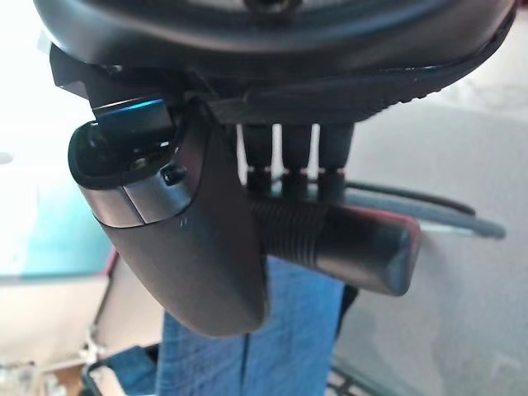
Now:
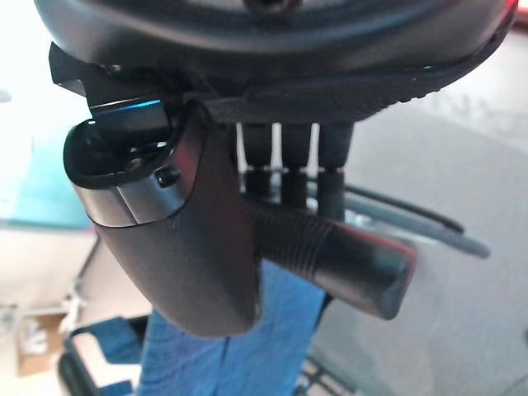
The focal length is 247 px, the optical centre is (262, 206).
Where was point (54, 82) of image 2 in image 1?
on the gripper
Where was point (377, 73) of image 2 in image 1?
on the gripper
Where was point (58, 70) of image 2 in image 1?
on the gripper
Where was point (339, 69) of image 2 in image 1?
on the gripper
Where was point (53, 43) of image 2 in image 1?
on the gripper
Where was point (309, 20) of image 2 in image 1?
on the gripper
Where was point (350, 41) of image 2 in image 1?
on the gripper
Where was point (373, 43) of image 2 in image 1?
on the gripper
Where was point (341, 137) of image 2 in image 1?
on the gripper
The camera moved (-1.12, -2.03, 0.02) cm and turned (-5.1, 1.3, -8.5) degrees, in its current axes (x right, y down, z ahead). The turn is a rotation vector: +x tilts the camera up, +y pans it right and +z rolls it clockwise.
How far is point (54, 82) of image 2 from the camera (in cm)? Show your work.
Match in image 1: it moves with the camera, so can't triangulate
Depth ≈ 5.3 cm
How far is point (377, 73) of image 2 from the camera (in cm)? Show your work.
Match in image 1: it moves with the camera, so can't triangulate
Depth ≈ 5.5 cm
